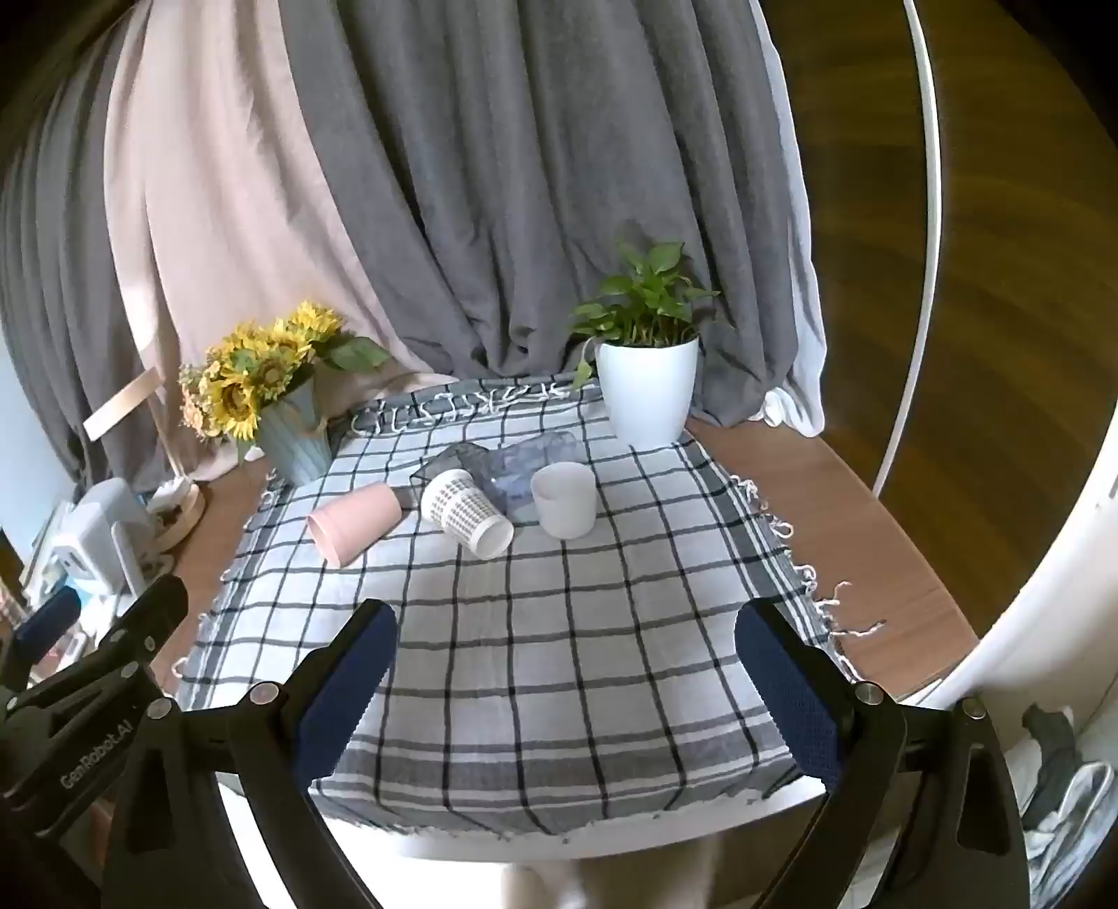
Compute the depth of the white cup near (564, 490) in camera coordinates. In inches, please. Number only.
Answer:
17.2
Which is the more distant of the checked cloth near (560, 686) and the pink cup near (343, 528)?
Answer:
pink cup
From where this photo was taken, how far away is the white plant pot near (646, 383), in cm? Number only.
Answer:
51.3
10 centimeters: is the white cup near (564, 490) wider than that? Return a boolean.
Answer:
False
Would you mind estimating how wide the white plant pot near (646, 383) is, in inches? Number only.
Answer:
4.6
